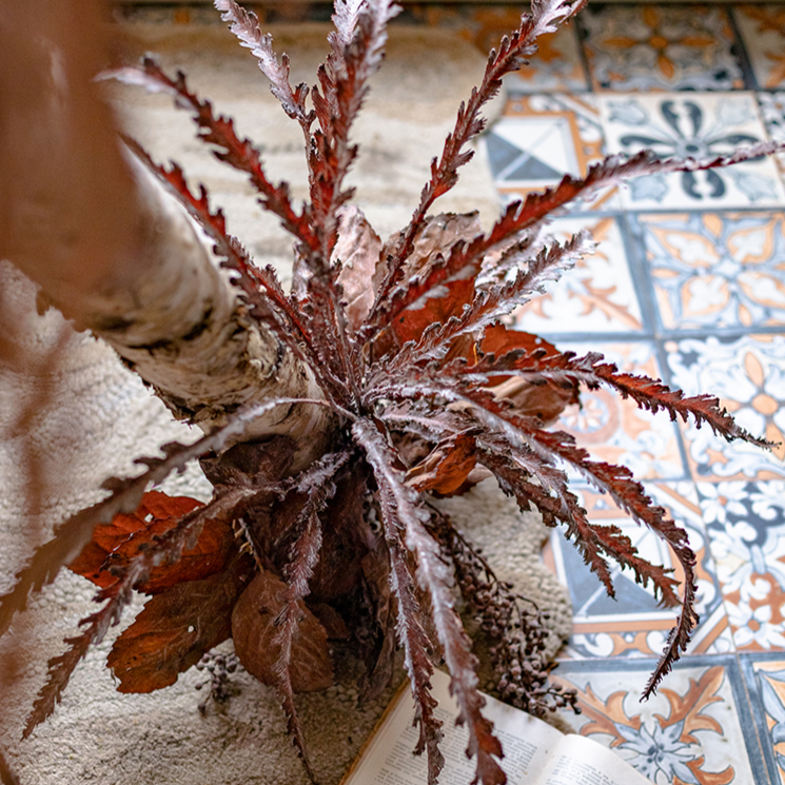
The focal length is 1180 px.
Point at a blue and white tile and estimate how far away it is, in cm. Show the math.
Pixel: (694, 141)
Opposite edges: (602, 116), (781, 181)
Apparent size = √((781 − 602)² + (181 − 116)²) = 190 px
Real size ≈ 27.0 cm
Distance from the camera = focal length × real size / apparent size = 1180 × 27.0 / 190 = 167.7 cm
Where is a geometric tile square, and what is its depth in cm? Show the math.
Pixel: (635, 600)
Opposite edges: (606, 656), (682, 482)
Apparent size = √((682 − 606)² + (656 − 482)²) = 190 px
Real size ≈ 20.6 cm
Distance from the camera = focal length × real size / apparent size = 1180 × 20.6 / 190 = 127.9 cm
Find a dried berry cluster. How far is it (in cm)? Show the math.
Pixel: (505, 627)
Opposite edges: (437, 513), (551, 709)
Apparent size = √((551 − 437)² + (709 − 513)²) = 227 px
Real size ≈ 22.6 cm
Distance from the camera = focal length × real size / apparent size = 1180 × 22.6 / 227 = 117.5 cm
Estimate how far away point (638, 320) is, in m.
1.491
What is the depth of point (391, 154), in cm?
161.4
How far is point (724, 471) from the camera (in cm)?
137.2
